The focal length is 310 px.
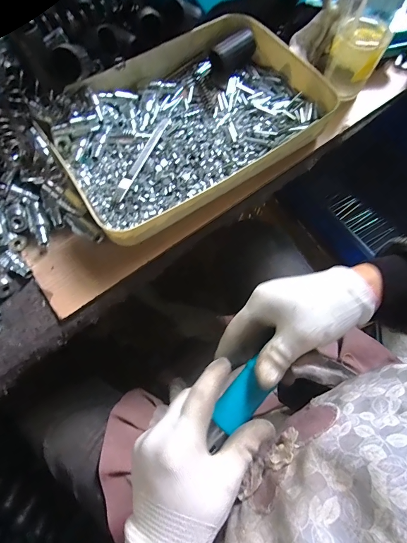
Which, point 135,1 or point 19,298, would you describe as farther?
point 135,1

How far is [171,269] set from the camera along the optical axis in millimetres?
906

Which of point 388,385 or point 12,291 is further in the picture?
point 12,291

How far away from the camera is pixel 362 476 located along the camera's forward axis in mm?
185

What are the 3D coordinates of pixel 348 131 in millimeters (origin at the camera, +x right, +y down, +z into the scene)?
(199, -191, 422)

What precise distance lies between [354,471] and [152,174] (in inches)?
12.65

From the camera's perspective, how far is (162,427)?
236mm

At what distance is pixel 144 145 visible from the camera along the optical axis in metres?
0.37

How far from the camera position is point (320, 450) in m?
0.21

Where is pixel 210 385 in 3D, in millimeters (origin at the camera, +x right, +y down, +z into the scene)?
(5, 90, 245)

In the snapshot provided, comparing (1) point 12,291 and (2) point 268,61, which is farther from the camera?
(2) point 268,61

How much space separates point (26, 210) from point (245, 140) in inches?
10.41

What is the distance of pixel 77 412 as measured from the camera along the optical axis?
0.46m

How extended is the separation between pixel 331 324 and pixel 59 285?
0.901ft

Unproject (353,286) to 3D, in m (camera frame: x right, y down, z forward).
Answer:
(0.119, 0.012, 0.245)

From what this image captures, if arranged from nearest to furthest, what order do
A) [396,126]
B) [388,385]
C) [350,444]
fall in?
[350,444], [388,385], [396,126]

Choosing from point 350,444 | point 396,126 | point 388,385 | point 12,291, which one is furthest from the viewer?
point 396,126

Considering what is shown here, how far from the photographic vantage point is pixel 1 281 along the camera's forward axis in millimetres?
325

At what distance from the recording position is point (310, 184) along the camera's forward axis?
0.94 metres

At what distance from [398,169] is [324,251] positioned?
0.28 meters

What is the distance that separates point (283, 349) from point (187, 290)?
685mm

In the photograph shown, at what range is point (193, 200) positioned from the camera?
0.33 metres

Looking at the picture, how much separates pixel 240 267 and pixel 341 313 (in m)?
0.32
